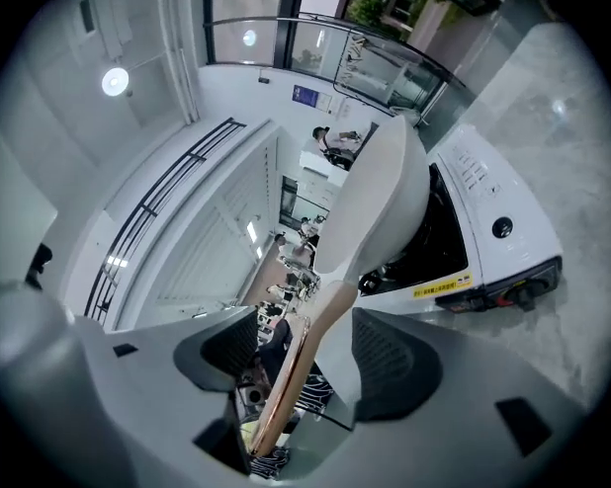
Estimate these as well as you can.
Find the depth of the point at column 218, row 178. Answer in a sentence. Its depth is about 5.4 feet.
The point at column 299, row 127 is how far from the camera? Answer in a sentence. I'd say 6.8 feet.
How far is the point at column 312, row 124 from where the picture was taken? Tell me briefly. Close to 6.4 feet.
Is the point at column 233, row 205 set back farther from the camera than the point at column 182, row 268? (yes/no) Yes.
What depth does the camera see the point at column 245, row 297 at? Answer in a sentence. I'd say 14.5 feet.
